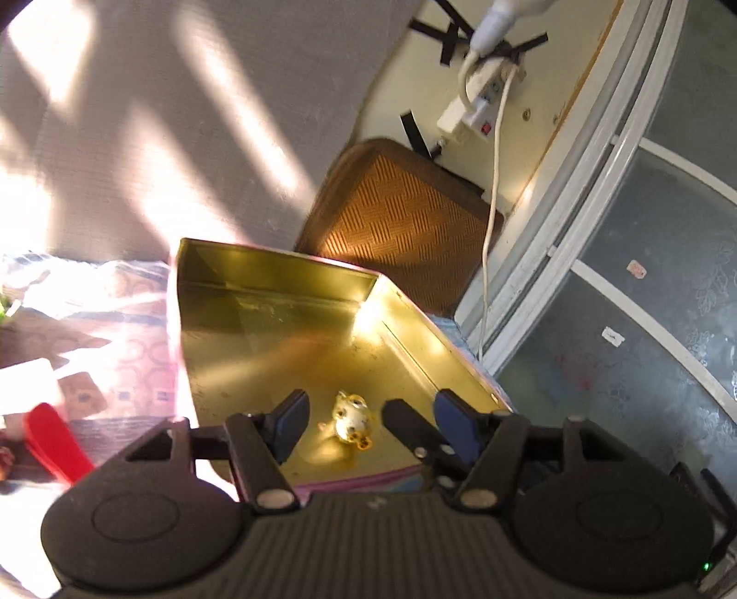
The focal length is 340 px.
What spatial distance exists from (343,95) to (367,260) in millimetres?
240

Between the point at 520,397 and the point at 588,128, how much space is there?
1.823ft

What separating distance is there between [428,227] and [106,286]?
0.442 metres

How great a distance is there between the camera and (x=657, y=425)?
0.389m

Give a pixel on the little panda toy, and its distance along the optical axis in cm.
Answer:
(351,420), 28.1 cm

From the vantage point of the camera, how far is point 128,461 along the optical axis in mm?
60

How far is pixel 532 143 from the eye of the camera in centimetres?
54.0

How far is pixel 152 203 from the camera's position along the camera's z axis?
313mm

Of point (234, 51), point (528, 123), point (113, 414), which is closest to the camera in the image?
point (113, 414)

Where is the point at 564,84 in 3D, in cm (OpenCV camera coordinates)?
(36.4, -45.3, 48.0)

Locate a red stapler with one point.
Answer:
(55, 443)

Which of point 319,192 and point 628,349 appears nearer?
point 319,192

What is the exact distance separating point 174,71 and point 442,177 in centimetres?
38.8

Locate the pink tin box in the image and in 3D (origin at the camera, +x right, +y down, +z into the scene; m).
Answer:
[277, 295], at (-0.135, -0.029, 0.448)

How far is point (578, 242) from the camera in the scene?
1.705 feet

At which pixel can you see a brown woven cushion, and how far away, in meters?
[406, 226], 0.487 meters

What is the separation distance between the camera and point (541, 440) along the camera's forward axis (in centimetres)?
9.0

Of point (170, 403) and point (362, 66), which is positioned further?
point (362, 66)

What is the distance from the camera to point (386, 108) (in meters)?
0.383

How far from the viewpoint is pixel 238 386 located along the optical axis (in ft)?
0.956

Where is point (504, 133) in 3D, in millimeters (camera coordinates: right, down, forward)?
(216, -313, 496)
